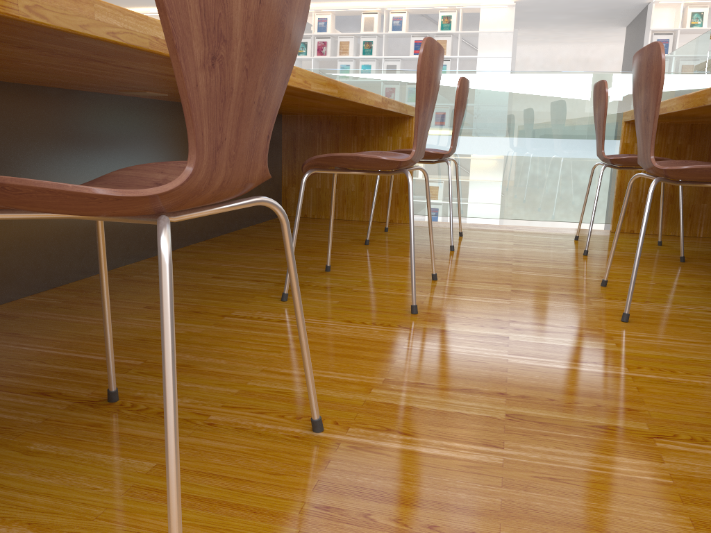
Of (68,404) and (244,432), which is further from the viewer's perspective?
(68,404)

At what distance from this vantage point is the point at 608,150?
316 cm

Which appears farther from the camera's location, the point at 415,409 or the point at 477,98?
the point at 477,98

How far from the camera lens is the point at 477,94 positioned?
3217mm

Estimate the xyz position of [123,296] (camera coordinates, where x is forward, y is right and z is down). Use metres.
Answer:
(1.69, -0.63, 0.08)

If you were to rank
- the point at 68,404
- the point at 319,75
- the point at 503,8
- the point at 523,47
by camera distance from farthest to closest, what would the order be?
the point at 523,47, the point at 503,8, the point at 319,75, the point at 68,404

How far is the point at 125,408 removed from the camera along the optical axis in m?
1.01

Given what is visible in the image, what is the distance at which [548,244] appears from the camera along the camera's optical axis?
9.00 ft

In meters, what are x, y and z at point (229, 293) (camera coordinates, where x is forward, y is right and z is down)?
(1.76, -0.36, 0.08)

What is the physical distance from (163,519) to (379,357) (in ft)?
2.06

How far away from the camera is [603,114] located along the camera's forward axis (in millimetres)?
2430

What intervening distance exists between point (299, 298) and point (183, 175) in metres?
0.32

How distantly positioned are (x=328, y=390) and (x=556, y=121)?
253 centimetres

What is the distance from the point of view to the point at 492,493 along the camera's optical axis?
0.79 metres

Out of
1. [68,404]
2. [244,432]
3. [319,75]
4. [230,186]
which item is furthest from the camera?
[319,75]

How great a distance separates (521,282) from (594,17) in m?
8.88

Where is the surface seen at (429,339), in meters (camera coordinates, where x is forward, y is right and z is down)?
(1.40, 0.17, 0.17)

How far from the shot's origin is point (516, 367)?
1.24 meters

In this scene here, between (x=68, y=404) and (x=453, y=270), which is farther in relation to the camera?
(x=453, y=270)

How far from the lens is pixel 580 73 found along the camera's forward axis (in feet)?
10.2

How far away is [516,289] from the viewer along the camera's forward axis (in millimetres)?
1899

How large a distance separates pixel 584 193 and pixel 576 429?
249cm

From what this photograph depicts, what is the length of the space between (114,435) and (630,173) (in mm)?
2893
